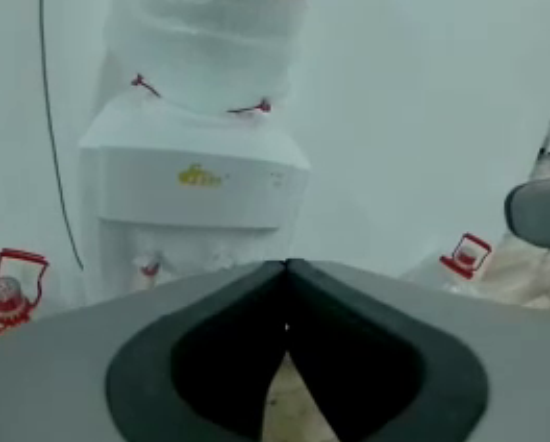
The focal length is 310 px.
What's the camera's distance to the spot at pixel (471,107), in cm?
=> Roughly 77.9 cm
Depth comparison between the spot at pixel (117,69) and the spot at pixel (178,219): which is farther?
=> The spot at pixel (117,69)
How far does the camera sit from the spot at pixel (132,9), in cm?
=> Roughly 30.7 cm
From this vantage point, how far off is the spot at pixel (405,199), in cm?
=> Roughly 88.7 cm
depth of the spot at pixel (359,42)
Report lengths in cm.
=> Roughly 57.8 cm
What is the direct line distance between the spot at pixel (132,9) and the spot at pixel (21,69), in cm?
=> Roughly 30.6 cm
